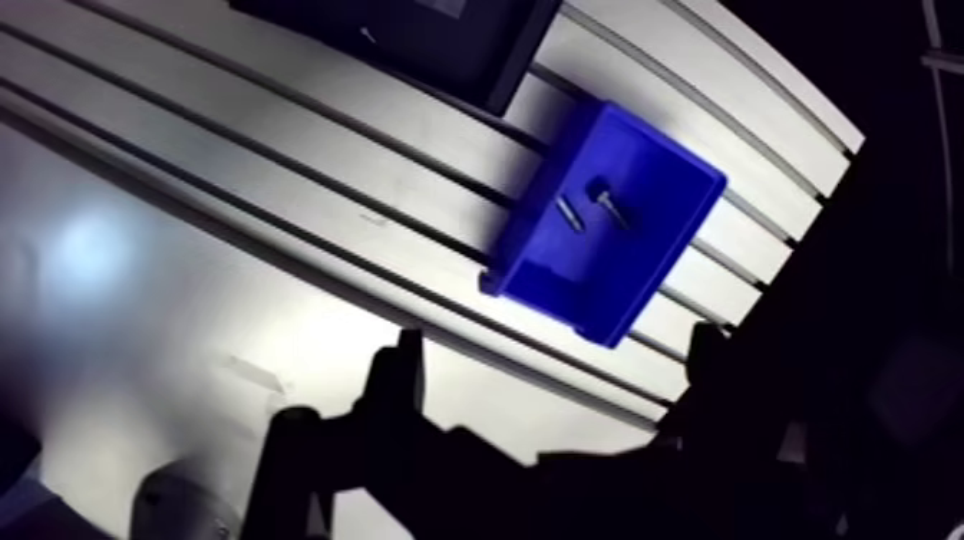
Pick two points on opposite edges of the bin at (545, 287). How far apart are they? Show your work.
Real size: about 11.6 cm
Opposite edges: (530, 187), (672, 266)
Size in the image = sqrt((672 - 530)^2 + (266 - 187)^2) = 162 px
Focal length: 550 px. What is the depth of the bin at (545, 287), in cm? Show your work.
Distance from the camera = focal length * real size / size in the image = 550 * 11.6 / 162 = 39.4 cm
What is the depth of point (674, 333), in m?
0.473
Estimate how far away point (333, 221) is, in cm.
42.7
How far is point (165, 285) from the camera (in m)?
0.440
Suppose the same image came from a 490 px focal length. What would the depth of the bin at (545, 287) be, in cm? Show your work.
Distance from the camera = focal length * real size / size in the image = 490 * 11.6 / 162 = 35.1 cm
